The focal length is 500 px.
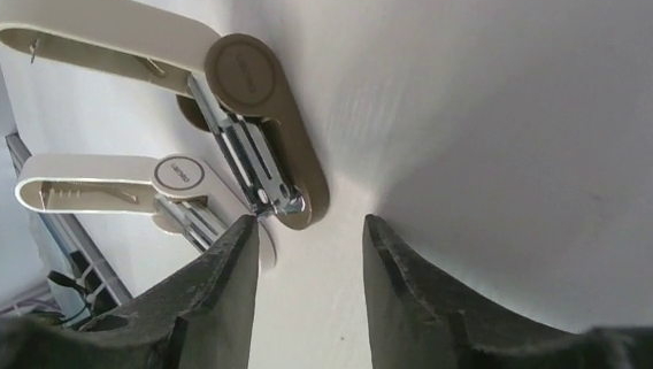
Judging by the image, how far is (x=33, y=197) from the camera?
0.205 m

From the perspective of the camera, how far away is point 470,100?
0.364ft

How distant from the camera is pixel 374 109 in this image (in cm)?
13.3

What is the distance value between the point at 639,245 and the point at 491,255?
3.4 centimetres

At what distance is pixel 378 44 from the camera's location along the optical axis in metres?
0.124

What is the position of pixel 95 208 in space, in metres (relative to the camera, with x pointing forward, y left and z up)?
(0.214, 0.101, -0.010)

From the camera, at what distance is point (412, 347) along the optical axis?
0.255 ft

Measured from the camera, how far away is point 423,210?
0.134m

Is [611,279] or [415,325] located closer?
[415,325]

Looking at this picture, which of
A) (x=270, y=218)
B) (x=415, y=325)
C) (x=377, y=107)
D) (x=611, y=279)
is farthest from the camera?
(x=270, y=218)

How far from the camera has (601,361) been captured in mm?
34

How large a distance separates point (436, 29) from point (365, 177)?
1.99 inches

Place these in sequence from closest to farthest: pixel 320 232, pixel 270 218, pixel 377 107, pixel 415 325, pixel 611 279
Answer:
pixel 415 325
pixel 611 279
pixel 377 107
pixel 320 232
pixel 270 218

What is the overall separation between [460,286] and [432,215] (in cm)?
4.1

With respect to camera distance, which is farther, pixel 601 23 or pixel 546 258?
pixel 546 258

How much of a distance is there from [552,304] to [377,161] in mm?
56

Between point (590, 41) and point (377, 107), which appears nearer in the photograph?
point (590, 41)

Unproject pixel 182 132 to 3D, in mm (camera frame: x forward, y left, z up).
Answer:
(227, 67, 24)

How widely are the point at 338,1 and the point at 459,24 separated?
3.6 cm

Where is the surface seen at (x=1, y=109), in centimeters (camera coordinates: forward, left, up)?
(57.1, 38.5, 8.9)

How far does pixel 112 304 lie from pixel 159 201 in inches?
11.40

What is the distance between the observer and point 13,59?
1.420 ft

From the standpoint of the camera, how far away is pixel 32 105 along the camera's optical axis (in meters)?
0.432
